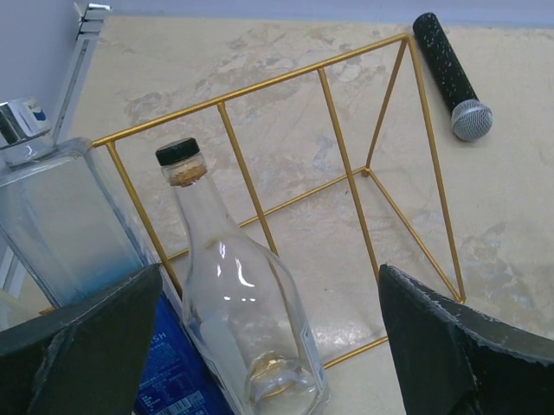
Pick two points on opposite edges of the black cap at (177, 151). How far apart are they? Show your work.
Physical size ≈ 2.6 cm
Opposite edges: (158, 159), (196, 144)
Size in pixels = √((196 − 158)² + (159 − 144)²) = 41 px
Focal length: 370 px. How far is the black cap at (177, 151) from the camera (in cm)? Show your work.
Depth = focal length × physical size / size in pixels = 370 × 2.6 / 41 = 23.5 cm
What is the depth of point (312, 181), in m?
0.483
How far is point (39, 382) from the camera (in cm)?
7.4
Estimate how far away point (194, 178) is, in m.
0.247
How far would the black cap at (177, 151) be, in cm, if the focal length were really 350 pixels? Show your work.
Depth = focal length × physical size / size in pixels = 350 × 2.6 / 41 = 22.2 cm
